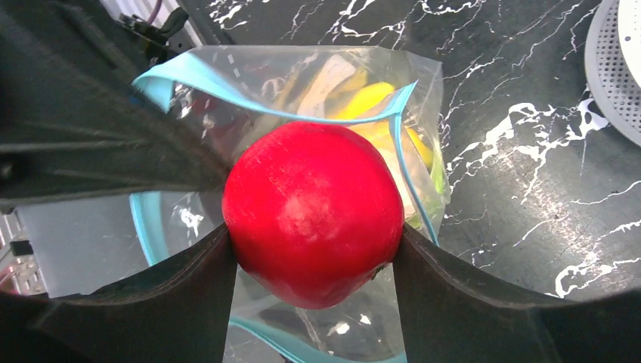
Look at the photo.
Give me the direct distance from point (330, 206) to point (206, 144).
A. 6.0 centimeters B. 2.1 centimeters C. 3.6 centimeters D. 1.2 centimeters

A

Estimate how far point (392, 303) lies from point (140, 92) in the physical scene.
A. 90.8 centimeters B. 30.5 centimeters C. 52.6 centimeters

B

what depth is point (140, 92) at
A. 11.2 centimeters B. 5.9 centimeters

A

Depth comparison between point (115, 91) and point (206, 144): which is farther?
A. point (115, 91) B. point (206, 144)

B

camera distance: point (392, 303) less than point (88, 184)?
A. No B. Yes

A

Give me the depth of point (337, 196).
A. 18.7 centimeters B. 10.9 centimeters

B

What is the direct line distance between point (337, 196) and point (115, 91)?
A. 3.9 centimeters B. 16.1 centimeters C. 1.9 centimeters D. 7.9 centimeters

D

